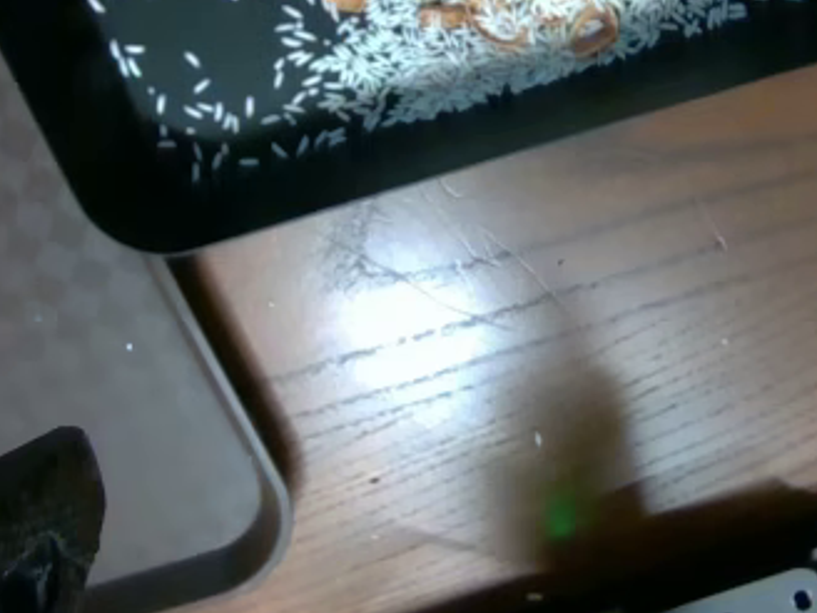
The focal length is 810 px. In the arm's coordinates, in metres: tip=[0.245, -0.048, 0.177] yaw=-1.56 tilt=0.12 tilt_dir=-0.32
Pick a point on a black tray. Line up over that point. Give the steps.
Black tray: at (165, 213)
Where the gripper would land: (470, 155)
Offset right in the picture ~ -0.101 m
Offset up in the picture ~ -0.023 m
Picture right, in the arm's axes = (cos(yaw), sin(yaw)) = (cos(-1.56), sin(-1.56)) = (0.011, -1.000)
Picture up, in the arm's axes = (-sin(yaw), cos(yaw)) = (1.000, 0.011)
Move = offset right * picture right + offset up * picture up = -0.101 * (0.011, -1.000) + (-0.023) * (1.000, 0.011) = (-0.024, 0.101) m
Goal = tip + move = (0.245, -0.048) + (-0.024, 0.101) = (0.221, 0.053) m
Length of the move = sqrt((-0.024)**2 + 0.101**2) = 0.104 m
Lined up before moving (within 0.02 m)? 0.104 >= 0.02, so no
